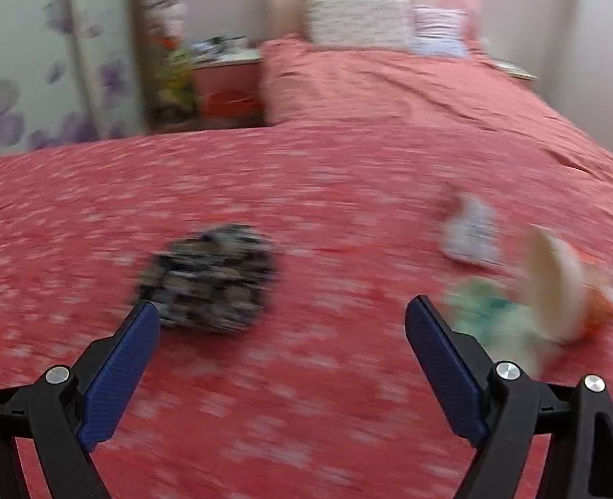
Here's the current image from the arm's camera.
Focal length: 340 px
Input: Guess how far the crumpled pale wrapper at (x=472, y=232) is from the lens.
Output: About 0.257m.
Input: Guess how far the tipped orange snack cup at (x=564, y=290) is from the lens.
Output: About 0.169m.
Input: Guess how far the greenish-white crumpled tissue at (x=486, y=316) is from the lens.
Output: About 0.191m.
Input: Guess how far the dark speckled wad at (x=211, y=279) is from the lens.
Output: About 0.185m.
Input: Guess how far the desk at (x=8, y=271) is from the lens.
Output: About 0.216m.
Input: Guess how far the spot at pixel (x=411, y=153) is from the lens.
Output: About 0.367m.
